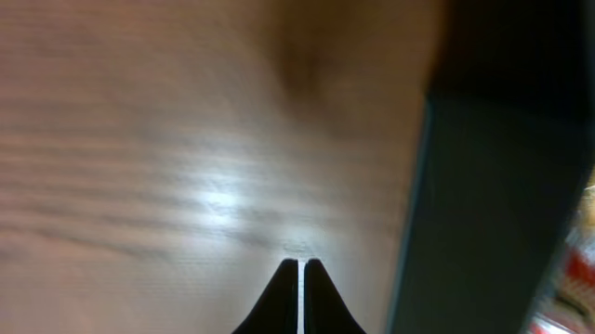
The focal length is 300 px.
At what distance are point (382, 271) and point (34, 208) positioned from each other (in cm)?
19.1

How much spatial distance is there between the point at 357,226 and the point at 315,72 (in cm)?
8.3

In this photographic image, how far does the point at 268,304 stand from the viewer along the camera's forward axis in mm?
64

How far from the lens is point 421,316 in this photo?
18.7 cm

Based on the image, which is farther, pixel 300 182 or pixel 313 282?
pixel 300 182

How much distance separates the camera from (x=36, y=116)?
0.456ft

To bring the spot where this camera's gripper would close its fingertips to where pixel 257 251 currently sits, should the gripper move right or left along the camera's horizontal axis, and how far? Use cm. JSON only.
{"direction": "left", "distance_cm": 2.2}

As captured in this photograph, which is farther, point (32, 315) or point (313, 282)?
point (32, 315)

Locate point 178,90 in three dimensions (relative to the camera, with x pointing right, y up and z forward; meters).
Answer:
(-0.055, 0.035, 0.136)

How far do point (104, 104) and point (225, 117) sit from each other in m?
0.055

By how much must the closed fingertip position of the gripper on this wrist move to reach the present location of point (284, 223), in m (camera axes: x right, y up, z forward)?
(-0.007, 0.004, 0.066)

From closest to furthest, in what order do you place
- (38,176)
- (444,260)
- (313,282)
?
(313,282) → (38,176) → (444,260)

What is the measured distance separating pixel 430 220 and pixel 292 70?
10.9 centimetres

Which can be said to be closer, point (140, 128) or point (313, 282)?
point (313, 282)

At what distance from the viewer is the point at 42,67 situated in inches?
5.17

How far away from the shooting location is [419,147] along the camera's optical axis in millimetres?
149

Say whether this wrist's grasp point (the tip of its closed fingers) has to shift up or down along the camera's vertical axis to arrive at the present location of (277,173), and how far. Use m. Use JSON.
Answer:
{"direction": "up", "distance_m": 0.031}

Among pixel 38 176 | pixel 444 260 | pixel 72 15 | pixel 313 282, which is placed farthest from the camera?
pixel 444 260

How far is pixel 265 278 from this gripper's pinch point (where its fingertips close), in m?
0.087

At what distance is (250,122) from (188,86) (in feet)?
0.104

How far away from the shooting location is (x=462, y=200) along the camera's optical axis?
0.162m

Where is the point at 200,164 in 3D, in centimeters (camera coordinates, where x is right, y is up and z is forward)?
(-4.9, 0.1, 14.9)

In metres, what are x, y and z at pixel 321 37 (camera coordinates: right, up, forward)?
(0.009, 0.056, 0.129)

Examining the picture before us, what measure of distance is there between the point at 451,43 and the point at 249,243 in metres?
0.139

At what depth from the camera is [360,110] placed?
14.1cm

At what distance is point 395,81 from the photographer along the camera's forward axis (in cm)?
13.7

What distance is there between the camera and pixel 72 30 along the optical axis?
4.98 inches
